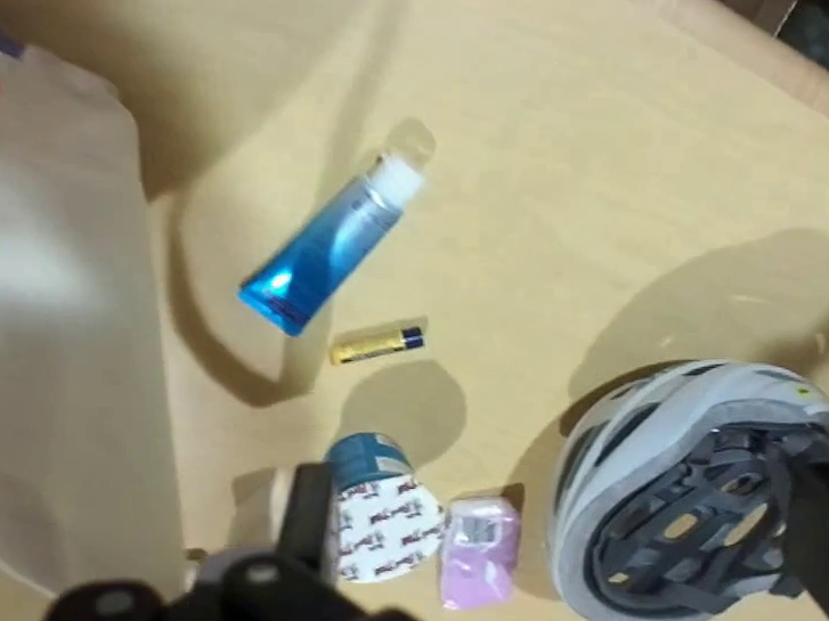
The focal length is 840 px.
Point to the blue tube, then give the depth in m. If it isn't there, say 'not visible'. -> (x=328, y=247), 0.557 m
